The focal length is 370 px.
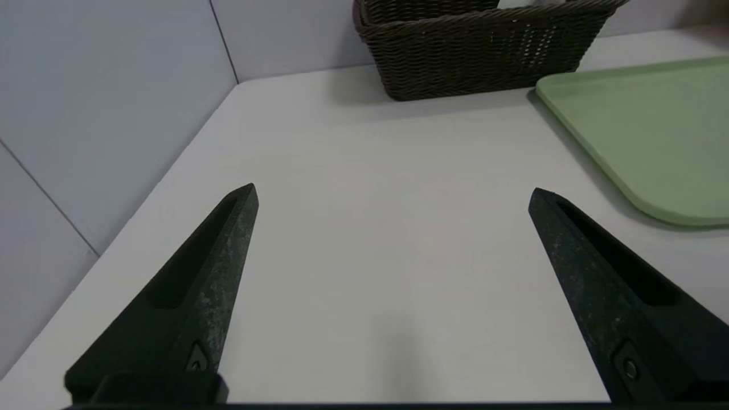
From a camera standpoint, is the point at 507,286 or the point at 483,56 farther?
the point at 483,56

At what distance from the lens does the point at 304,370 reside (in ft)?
0.664

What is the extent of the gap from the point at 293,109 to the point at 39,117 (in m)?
0.280

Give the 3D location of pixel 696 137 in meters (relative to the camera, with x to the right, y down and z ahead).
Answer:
(0.293, -0.062, 0.320)

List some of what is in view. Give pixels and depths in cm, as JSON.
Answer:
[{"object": "brown basket", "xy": [478, 51], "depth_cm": 40.9}]

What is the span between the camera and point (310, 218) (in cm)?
30.6

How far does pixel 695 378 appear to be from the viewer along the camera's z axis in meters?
0.061

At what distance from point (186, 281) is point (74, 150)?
288 millimetres

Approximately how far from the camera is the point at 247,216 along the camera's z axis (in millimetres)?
113

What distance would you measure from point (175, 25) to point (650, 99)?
55.0 cm

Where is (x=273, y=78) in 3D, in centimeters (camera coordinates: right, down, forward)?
(-15.1, -21.5, 61.2)

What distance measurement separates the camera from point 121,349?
0.065 meters

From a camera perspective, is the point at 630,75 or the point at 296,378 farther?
the point at 630,75

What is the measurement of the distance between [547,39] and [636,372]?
0.417m

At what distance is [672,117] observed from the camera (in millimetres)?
351

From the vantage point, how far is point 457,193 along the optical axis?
30.7cm

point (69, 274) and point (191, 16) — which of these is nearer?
point (69, 274)

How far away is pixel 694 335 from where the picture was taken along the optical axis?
0.222 feet
